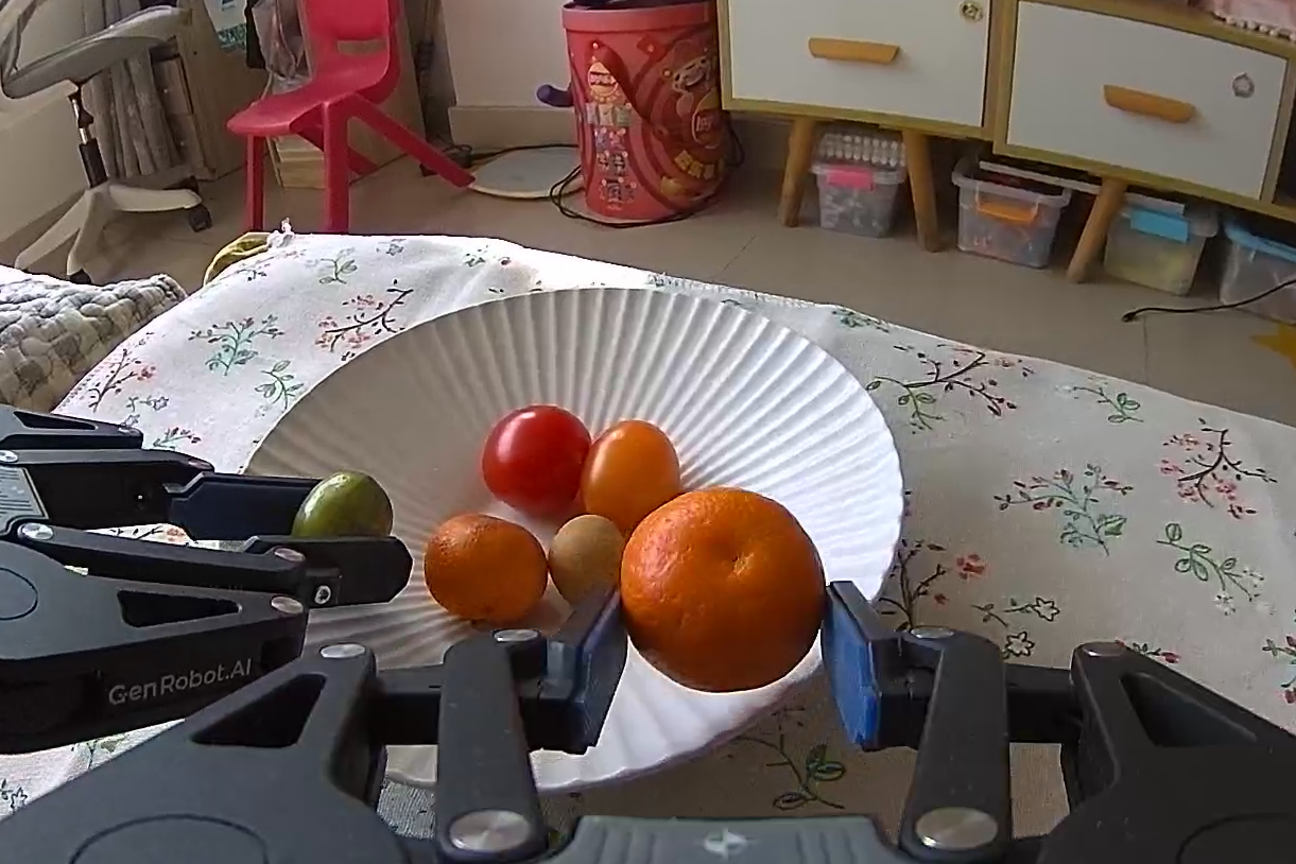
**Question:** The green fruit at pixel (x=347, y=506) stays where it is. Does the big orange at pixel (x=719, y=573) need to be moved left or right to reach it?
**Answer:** left

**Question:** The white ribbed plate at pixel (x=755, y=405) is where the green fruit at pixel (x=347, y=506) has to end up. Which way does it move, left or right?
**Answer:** right

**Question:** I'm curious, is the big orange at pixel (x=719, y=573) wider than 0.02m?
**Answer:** yes

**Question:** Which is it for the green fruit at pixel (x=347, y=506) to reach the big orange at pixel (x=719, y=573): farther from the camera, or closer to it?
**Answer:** closer

